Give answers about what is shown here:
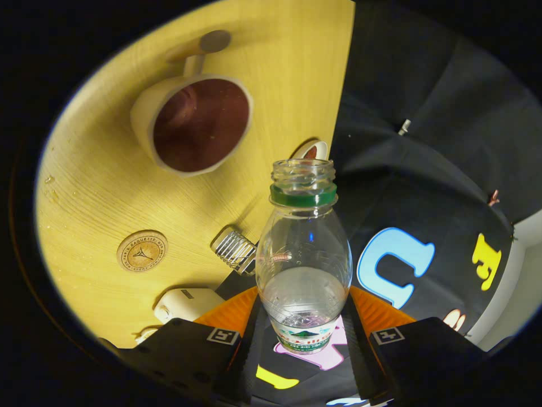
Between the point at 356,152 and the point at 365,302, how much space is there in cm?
87.6

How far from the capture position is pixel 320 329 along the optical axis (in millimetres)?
95

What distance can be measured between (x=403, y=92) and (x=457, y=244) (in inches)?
33.64

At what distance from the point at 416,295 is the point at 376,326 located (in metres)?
0.703

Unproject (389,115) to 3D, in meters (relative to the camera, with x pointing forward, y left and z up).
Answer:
(0.677, -0.556, 0.517)

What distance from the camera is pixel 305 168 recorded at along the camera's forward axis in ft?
0.273

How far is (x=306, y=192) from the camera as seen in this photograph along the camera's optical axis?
84mm

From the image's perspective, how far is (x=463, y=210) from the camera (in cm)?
53.6

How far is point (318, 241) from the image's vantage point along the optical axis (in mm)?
89

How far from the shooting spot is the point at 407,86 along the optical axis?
0.492m

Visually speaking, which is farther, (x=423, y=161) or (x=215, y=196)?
(x=423, y=161)

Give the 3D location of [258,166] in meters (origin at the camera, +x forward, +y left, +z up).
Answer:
(0.402, 0.029, 0.093)

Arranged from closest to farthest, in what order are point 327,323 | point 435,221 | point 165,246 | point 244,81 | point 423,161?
point 327,323
point 244,81
point 165,246
point 435,221
point 423,161

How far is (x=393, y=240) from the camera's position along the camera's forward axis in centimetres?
56.2

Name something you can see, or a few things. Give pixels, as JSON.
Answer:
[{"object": "clear bottle", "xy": [302, 265]}, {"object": "coaster", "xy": [142, 252]}, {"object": "cup", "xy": [194, 122]}]

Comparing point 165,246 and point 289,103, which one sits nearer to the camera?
point 165,246

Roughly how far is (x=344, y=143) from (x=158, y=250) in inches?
36.06

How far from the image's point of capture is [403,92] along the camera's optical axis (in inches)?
20.92
